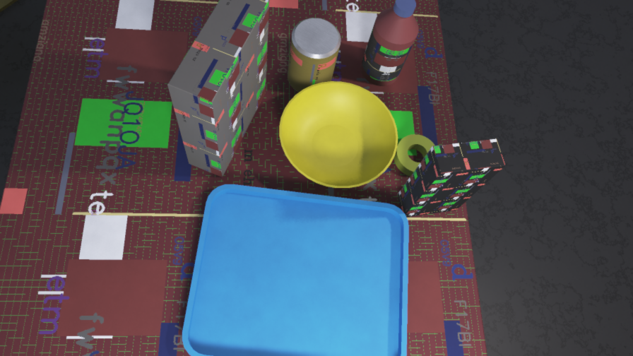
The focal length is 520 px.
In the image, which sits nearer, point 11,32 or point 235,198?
point 235,198

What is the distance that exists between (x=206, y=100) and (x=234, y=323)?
1.009 ft

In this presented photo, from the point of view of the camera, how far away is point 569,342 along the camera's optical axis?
5.547ft

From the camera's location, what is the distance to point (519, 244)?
1804 millimetres

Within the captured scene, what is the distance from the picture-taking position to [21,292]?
68.8 centimetres

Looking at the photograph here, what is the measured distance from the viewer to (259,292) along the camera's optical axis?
2.365 ft

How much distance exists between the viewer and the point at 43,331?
673 millimetres

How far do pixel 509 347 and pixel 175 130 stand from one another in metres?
1.348

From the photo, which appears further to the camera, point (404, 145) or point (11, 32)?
point (11, 32)

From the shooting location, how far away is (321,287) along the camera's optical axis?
733mm

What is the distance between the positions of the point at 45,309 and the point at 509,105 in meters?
1.799

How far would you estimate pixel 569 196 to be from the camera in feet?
6.233

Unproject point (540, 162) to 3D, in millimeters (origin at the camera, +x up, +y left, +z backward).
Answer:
(60, -841, -1942)

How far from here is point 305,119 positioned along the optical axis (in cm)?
82.3

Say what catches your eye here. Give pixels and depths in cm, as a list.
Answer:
- bowl (338, 134): 83.0 cm
- tray (298, 276): 73.5 cm
- box (222, 82): 59.3 cm

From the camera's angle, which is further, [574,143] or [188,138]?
[574,143]

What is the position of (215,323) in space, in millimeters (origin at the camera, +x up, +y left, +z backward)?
(-197, 137, -698)

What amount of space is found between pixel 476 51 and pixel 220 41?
1.715 metres
